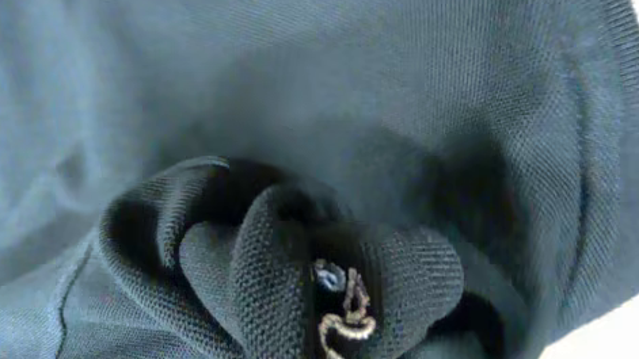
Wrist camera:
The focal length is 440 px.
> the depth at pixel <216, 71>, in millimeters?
About 156 mm
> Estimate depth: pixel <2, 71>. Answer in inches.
About 7.4 in
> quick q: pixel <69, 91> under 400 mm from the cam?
Yes
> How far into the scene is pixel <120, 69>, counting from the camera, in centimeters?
About 16.5 cm
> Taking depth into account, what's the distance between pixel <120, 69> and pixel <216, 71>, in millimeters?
About 41 mm
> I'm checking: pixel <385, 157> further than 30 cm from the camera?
No
